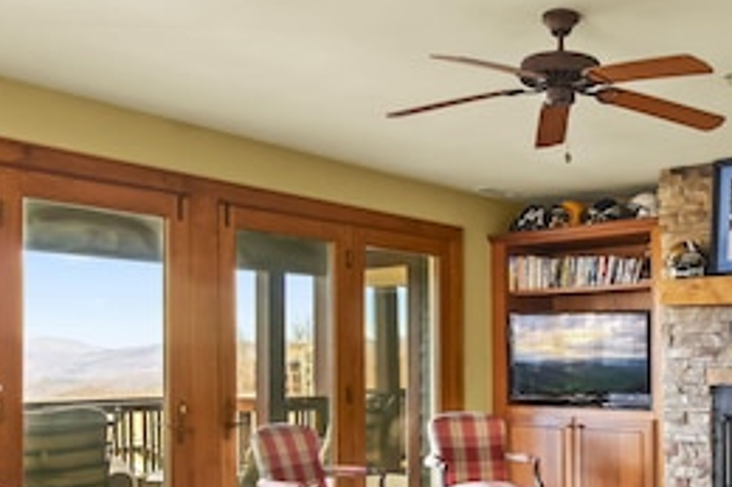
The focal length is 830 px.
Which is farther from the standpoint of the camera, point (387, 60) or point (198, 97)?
point (198, 97)

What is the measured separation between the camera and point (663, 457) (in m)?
4.85

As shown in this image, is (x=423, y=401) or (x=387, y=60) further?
(x=423, y=401)

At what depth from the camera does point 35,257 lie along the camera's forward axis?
13.5ft

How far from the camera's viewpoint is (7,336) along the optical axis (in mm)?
3919

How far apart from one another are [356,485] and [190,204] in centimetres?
189

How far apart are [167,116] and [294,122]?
59 cm

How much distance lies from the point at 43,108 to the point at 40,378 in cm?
117

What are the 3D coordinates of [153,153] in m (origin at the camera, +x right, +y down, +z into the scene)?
(-0.97, -0.40, 4.46)

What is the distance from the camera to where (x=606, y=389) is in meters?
5.31

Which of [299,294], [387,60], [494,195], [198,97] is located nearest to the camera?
[387,60]

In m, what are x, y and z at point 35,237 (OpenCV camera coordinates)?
(-1.40, 0.01, 4.12)

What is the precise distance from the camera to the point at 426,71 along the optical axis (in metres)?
3.56

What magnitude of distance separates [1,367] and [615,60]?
2840mm

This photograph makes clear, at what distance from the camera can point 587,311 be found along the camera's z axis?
586cm

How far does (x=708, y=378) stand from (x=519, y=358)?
1488mm

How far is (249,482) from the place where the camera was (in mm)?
4632

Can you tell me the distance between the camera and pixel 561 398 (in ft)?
18.1

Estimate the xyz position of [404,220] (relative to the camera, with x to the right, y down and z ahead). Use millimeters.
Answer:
(272, -129, 5513)

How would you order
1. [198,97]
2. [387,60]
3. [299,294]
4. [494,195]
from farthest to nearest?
[494,195] → [299,294] → [198,97] → [387,60]

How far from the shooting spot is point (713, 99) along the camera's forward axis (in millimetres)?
3661

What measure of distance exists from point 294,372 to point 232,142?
129 cm

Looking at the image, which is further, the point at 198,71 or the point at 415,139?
the point at 415,139
